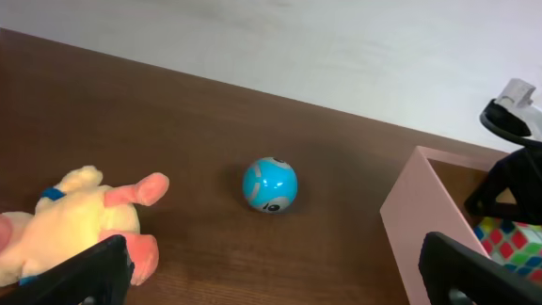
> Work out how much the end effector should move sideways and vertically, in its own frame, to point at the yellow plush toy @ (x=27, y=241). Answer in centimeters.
Left: 17.9 cm, down: 8.7 cm
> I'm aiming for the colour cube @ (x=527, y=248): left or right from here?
Right
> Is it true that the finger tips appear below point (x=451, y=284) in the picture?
No
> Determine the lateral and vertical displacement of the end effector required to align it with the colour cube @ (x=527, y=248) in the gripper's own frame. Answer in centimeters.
Right: 25.1 cm, down: 15.8 cm
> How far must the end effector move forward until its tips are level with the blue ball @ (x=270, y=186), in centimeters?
About 18.8 cm
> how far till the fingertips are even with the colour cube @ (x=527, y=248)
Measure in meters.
About 0.157 m
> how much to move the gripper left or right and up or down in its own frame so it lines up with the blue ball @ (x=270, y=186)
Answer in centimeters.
Left: 0.8 cm, down: 10.5 cm
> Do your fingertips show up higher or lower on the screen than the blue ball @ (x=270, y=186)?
Lower
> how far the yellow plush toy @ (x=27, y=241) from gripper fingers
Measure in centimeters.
About 21.9 cm
